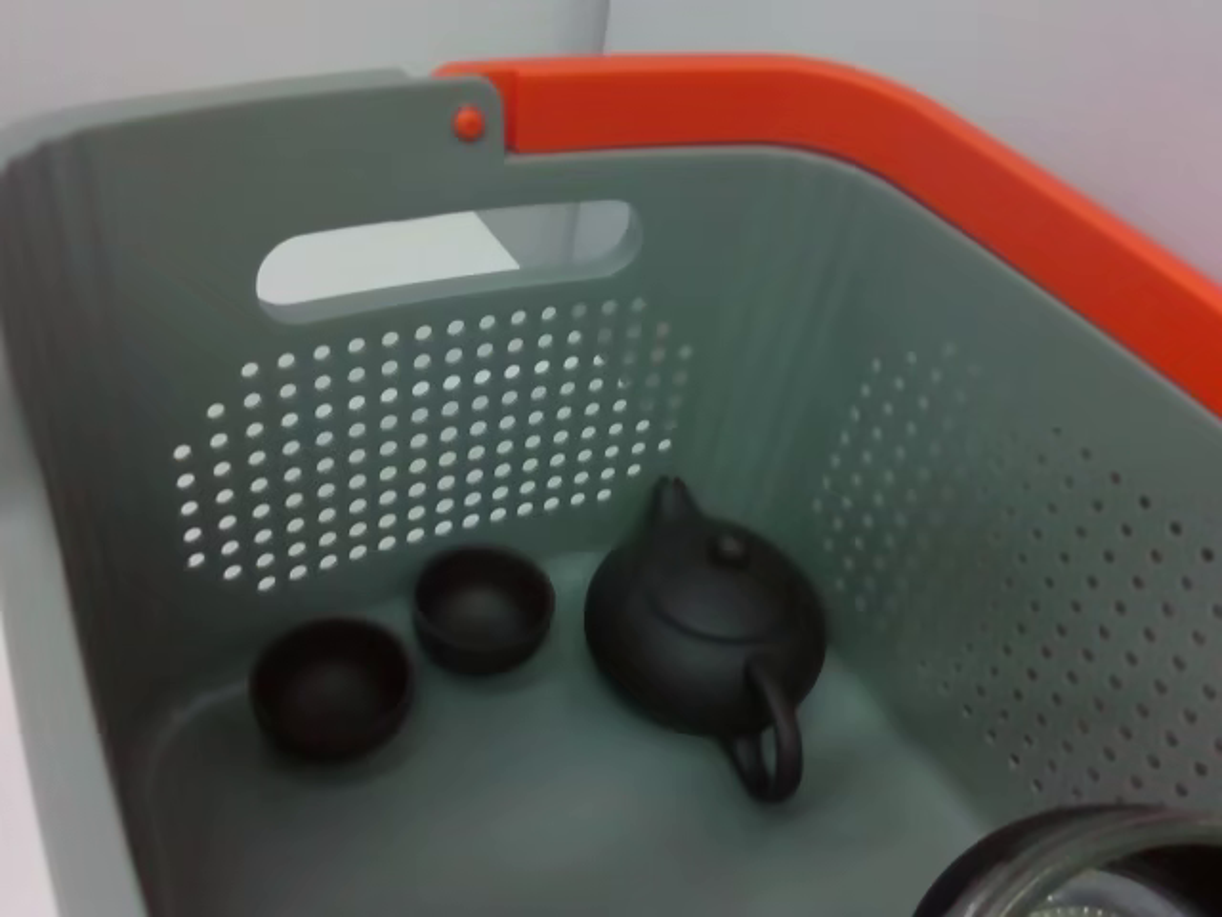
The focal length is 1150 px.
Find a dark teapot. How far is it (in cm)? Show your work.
Pixel: (701, 616)
Endpoints: (611, 554), (801, 699)
Size in the image = sqrt((801 - 611)**2 + (699 - 554)**2) = 239 px
Real size ~ 8.1 cm
Distance from the camera = focal length * real size / size in the image = 1150 * 8.1 / 239 = 39.0 cm
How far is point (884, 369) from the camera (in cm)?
37.1
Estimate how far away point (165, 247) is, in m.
0.276
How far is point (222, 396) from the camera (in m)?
0.316
